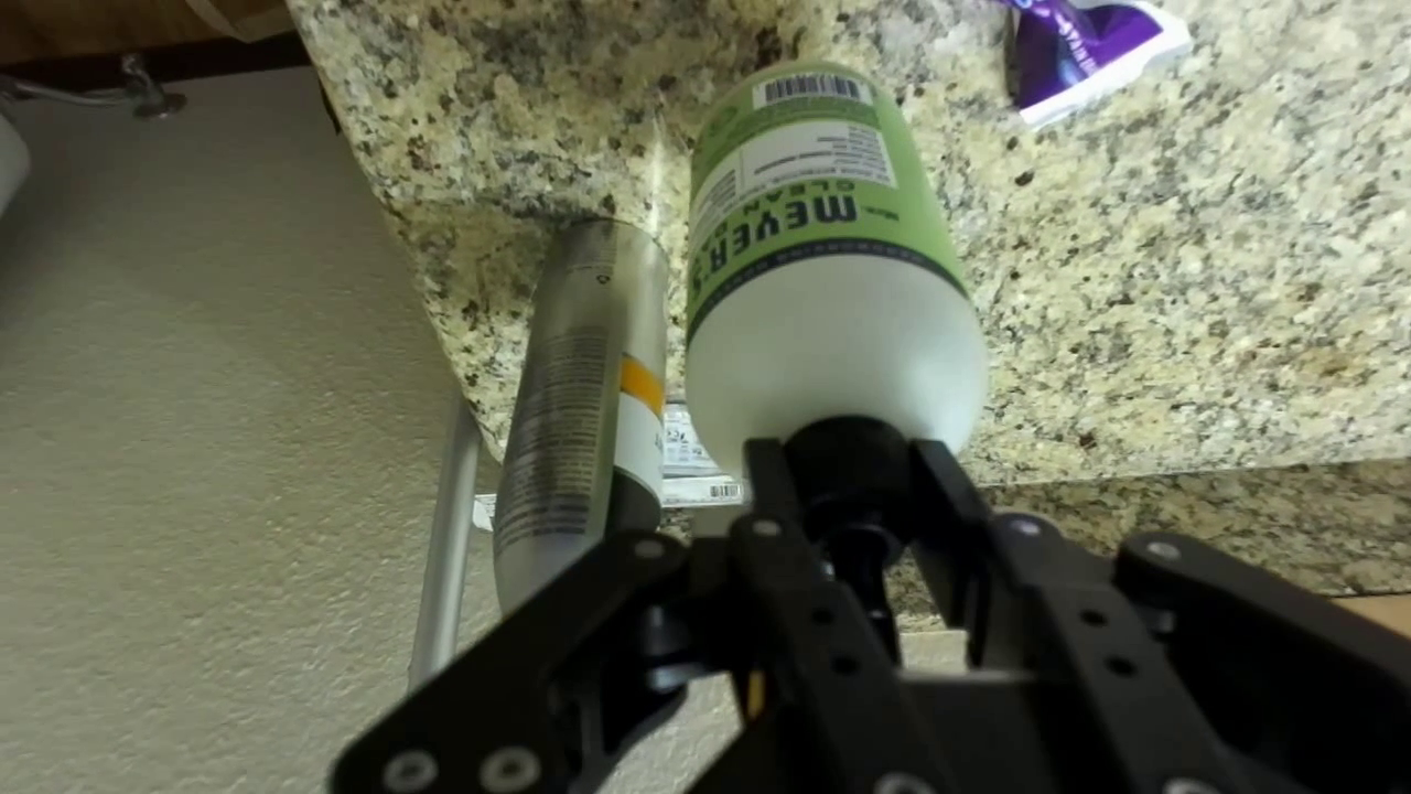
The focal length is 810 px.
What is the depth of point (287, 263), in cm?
71.0
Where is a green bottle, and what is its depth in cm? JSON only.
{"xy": [830, 309], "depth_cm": 16.2}
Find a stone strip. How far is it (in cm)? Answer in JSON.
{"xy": [1268, 518], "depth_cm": 41.5}
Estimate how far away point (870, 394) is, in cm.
16.0
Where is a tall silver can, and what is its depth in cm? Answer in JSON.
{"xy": [573, 409], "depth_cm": 26.1}
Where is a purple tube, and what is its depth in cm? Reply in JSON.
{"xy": [1069, 55], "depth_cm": 25.6}
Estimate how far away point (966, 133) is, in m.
0.296
